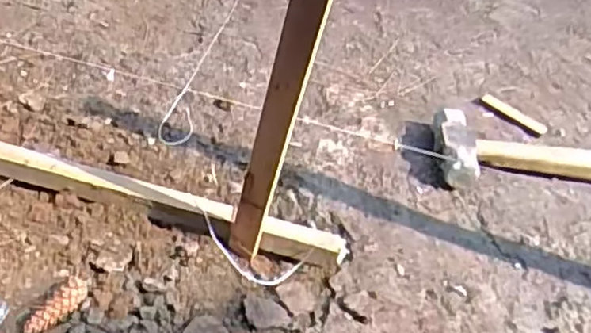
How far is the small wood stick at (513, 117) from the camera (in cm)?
86.8
